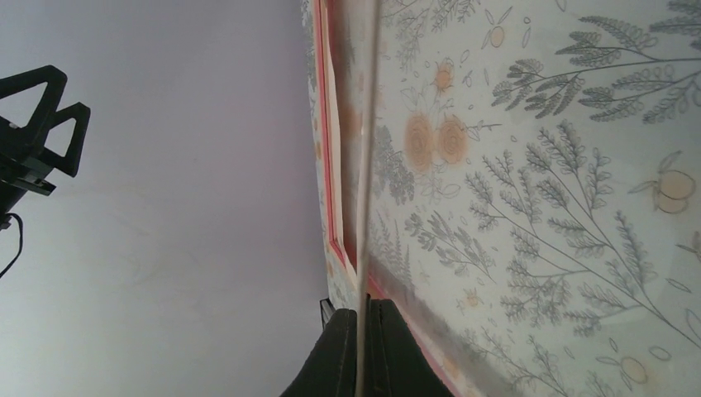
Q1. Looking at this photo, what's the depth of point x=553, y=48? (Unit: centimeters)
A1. 14.0cm

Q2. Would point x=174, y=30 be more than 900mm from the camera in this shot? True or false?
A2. false

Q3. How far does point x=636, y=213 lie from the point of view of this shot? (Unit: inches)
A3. 4.7in

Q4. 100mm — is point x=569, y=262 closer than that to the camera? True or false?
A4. false

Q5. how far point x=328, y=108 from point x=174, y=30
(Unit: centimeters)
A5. 30.4cm

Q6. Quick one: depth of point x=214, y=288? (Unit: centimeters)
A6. 65.2cm

